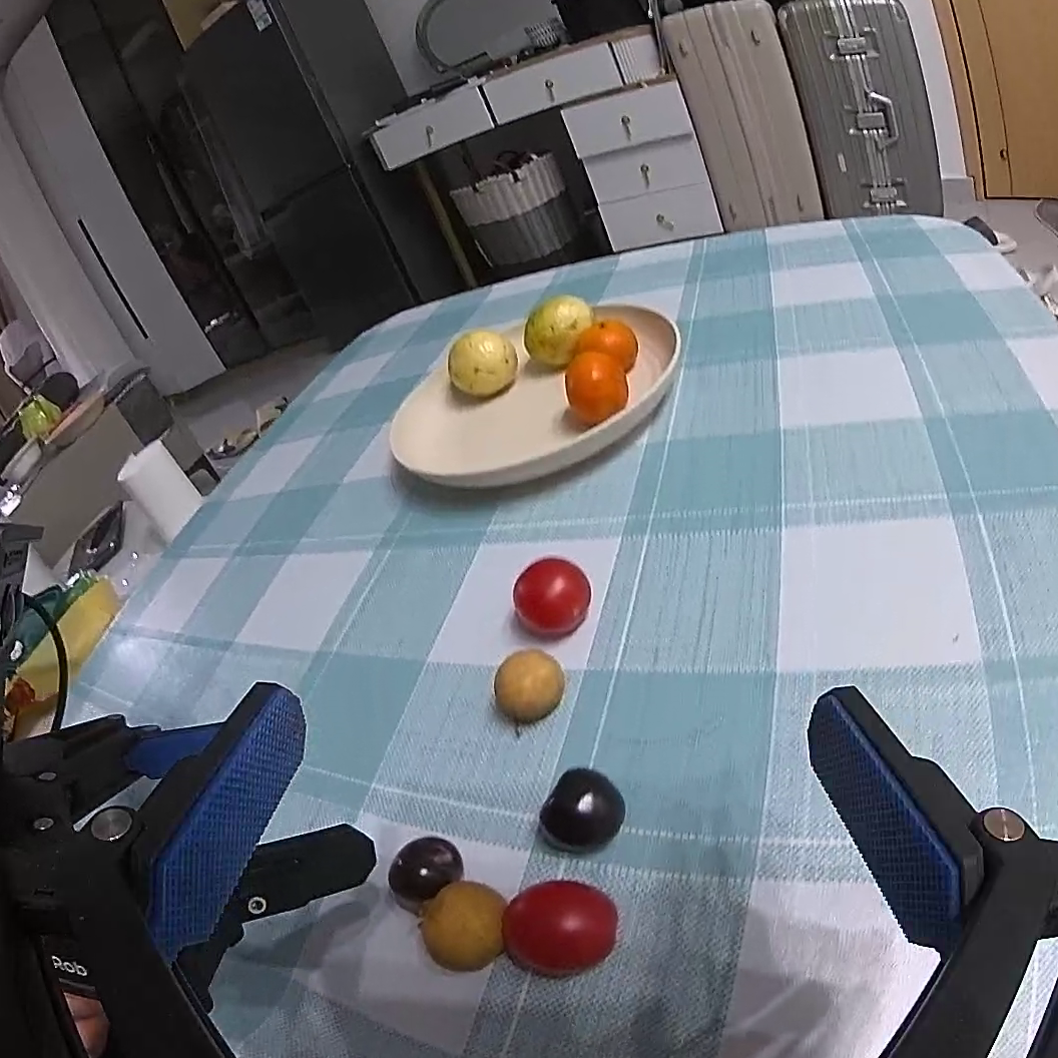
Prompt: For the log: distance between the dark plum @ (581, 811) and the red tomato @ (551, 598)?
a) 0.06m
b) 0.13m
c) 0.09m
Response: c

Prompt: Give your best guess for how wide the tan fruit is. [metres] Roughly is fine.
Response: 0.03m

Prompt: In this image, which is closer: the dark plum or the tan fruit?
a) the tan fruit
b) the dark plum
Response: b

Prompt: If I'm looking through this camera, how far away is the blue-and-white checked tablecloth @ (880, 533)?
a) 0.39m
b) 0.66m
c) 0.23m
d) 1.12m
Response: c

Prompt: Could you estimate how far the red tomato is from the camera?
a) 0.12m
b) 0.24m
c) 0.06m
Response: b

